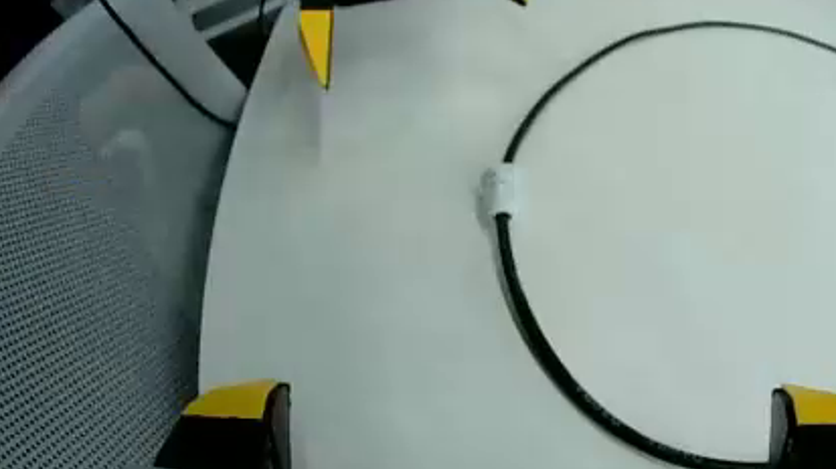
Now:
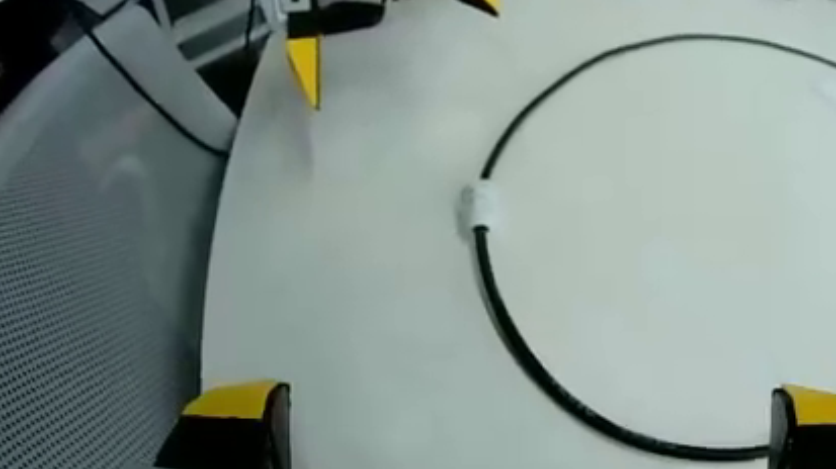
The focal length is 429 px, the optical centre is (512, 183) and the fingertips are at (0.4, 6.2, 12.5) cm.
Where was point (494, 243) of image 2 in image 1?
[516, 232]
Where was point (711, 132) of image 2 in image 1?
[740, 124]
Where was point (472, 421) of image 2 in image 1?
[488, 422]
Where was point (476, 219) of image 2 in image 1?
[498, 205]
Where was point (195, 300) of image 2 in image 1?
[197, 273]
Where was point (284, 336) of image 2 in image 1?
[290, 322]
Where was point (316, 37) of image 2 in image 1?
[331, 10]
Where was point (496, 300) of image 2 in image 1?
[517, 292]
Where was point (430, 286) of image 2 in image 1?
[447, 275]
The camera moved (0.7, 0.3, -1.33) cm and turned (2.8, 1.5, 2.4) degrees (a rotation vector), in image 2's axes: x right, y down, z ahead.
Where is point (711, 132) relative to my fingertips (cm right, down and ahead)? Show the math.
Match in image 1: (740, 124)
Lens distortion: too large to triangulate
Depth ≈ 31.9 cm
Right of the camera ≈ 16.1 cm
Down from the camera ≈ -4.1 cm
From the fingertips = (right, down, depth) - fingertips = (16.1, -4.1, 31.9) - (0.4, 6.2, 12.5) = (15.7, -10.3, 19.4) cm
Between the fingers? no
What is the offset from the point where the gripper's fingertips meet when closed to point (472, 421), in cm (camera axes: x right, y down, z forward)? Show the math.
Match in image 1: (488, 422)
Lens distortion: noticeable, but triangulation still works here
With the camera's turn undone = (488, 422) rotated by (-2.8, -1.5, -2.4) degrees = (487, 452)
Shift in y = 452 - 421 = 31 px
Pixels from centre = 452 - 183 = 269 px
Depth = (focal length × move down - pixels from centre × move ahead) / shift = (429 × 0.3 - 269 × (-1.33)) / 31 = (128.7 - (-357.77)) / 31 = 486.47 / 31 = 15.7 cm
Right of the camera ≈ -1.6 cm
Down from the camera ≈ 9.8 cm
From the fingertips = (right, down, depth) - fingertips = (-1.6, 9.8, 15.7) - (0.4, 6.2, 12.5) = (-2.0, 3.6, 3.2) cm
Between the fingers? no
